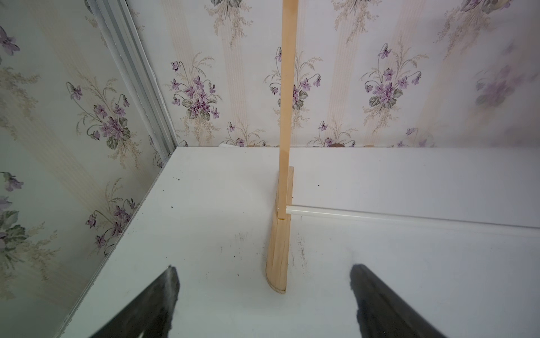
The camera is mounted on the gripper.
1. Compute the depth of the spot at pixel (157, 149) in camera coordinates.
Roughly 495 millimetres.
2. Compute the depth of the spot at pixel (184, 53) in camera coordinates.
It's about 403 millimetres away.
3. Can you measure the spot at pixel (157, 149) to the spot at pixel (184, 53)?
233 millimetres or so.
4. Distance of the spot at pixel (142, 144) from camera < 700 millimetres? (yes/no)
yes
